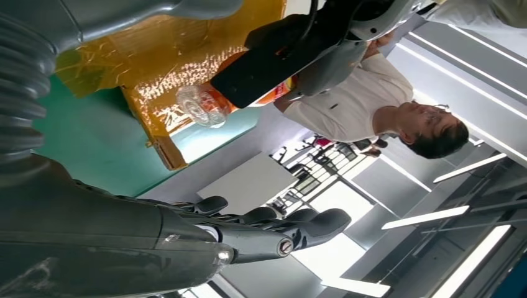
Compute the depth of the spot at pixel (359,128) in camera coordinates. Measure in meters. Digits only.
1.03
Is the separation between the spot at pixel (349,118) and the camera under 2 m?
yes
What's the depth to the spot at pixel (376,107) in meters? Digits only.
1.02
How far from the spot at pixel (376,107) is the spot at pixel (359,128) in meters? Digits only.
0.10
